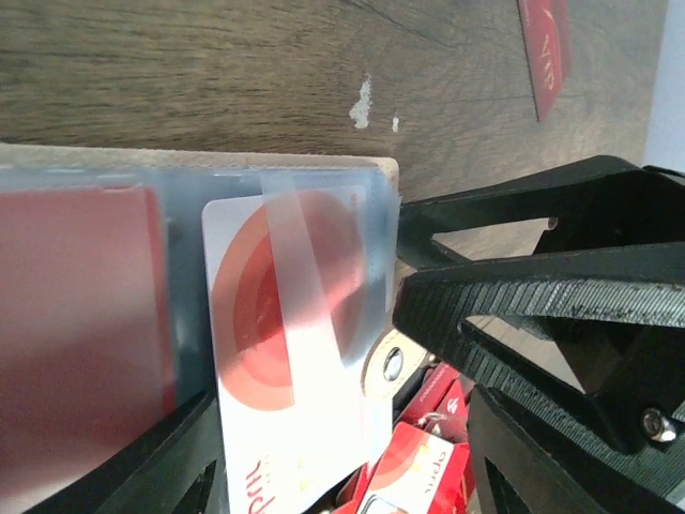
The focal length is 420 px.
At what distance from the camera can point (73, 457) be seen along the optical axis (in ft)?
0.25

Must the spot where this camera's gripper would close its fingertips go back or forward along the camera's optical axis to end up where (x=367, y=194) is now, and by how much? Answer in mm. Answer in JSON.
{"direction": "forward", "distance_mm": 25}

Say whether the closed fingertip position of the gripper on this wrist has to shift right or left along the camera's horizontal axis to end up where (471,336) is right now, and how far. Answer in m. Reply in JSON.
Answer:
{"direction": "right", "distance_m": 0.029}

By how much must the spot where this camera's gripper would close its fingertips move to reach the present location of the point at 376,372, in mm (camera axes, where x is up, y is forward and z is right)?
(4, 19, 7)

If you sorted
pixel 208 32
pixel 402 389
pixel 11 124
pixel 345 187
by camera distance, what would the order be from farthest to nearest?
pixel 402 389 > pixel 345 187 > pixel 208 32 > pixel 11 124

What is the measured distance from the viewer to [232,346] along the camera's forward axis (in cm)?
8.9

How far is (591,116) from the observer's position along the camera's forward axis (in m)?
0.30

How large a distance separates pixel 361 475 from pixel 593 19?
30.3 cm

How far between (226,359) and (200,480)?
2.4cm

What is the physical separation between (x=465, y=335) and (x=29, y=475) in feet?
0.29

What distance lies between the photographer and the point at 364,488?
15.1 centimetres

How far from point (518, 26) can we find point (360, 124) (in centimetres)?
12.1

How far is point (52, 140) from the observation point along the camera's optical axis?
70 mm

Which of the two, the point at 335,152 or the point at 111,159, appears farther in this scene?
the point at 335,152

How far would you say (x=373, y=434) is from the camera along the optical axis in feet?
0.45

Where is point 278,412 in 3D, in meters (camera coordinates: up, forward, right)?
(-0.037, 0.102, -0.017)

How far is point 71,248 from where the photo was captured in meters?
0.07

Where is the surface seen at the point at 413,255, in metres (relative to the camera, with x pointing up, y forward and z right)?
(0.002, 0.137, 0.022)

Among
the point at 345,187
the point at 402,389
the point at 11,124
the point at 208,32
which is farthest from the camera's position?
the point at 402,389

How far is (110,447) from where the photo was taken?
0.260 feet

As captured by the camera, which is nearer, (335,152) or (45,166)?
(45,166)

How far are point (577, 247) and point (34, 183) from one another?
14.6 cm

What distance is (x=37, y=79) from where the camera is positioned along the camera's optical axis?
2.63 inches

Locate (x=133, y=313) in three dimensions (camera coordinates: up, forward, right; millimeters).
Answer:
(-10, 77, -40)

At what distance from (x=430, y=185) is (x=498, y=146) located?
6.0 cm

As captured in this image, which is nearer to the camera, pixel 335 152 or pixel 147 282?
pixel 147 282

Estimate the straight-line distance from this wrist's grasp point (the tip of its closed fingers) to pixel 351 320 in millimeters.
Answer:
30
